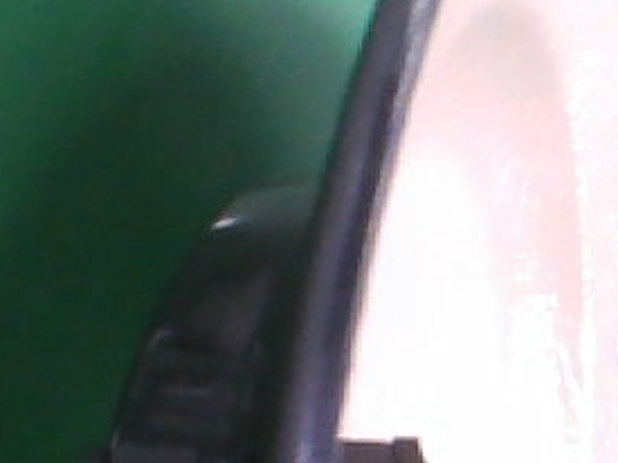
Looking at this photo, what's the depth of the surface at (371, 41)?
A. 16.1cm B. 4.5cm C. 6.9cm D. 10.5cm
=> D
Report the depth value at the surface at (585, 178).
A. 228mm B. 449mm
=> A
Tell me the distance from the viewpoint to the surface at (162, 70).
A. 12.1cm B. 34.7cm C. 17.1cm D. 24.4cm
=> D
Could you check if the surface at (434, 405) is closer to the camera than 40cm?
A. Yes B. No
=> A
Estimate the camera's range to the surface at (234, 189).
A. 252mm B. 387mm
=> A
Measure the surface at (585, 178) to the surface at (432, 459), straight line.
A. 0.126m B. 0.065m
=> B
